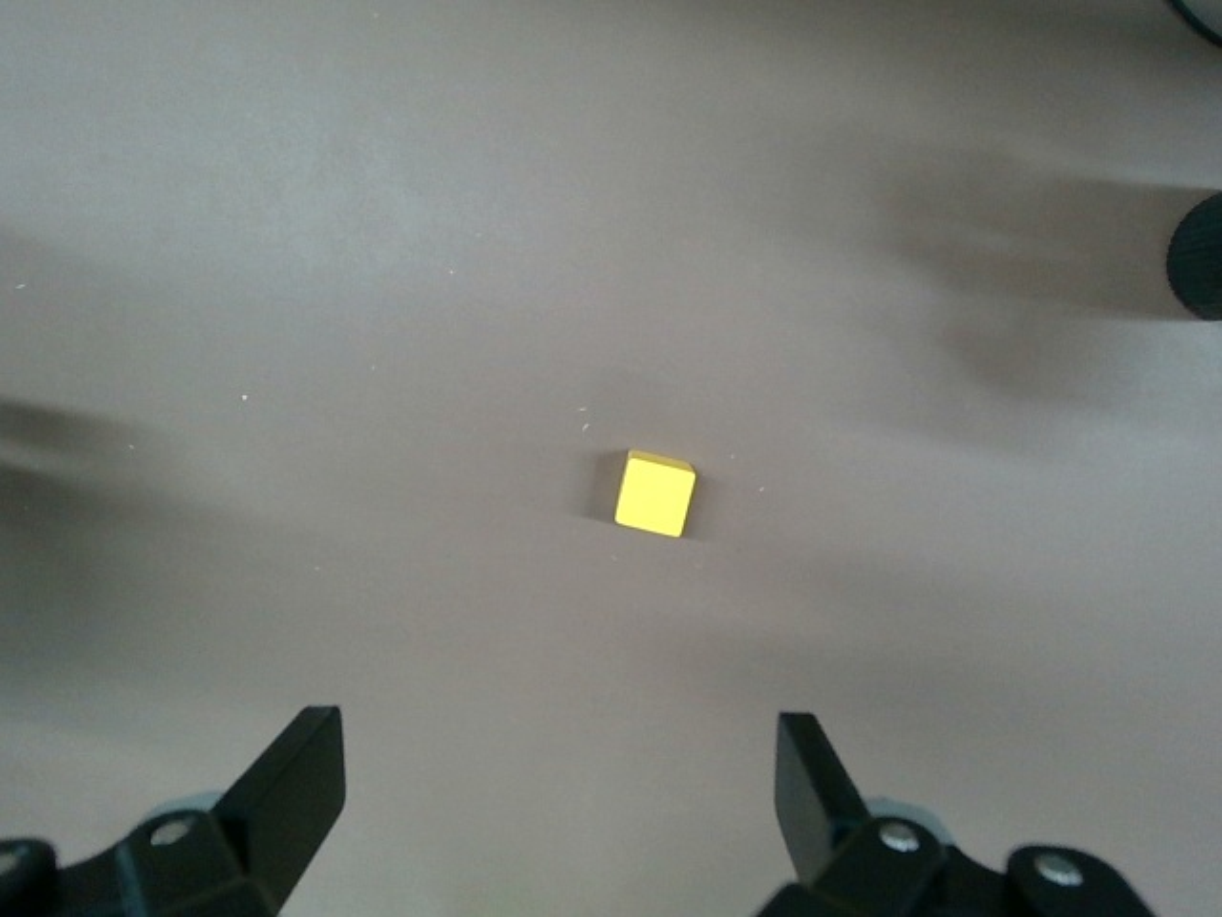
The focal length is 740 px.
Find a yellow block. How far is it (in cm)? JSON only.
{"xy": [655, 497], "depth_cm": 53.9}
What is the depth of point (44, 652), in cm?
61.1
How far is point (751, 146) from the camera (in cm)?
54.4
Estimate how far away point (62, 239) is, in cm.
55.9
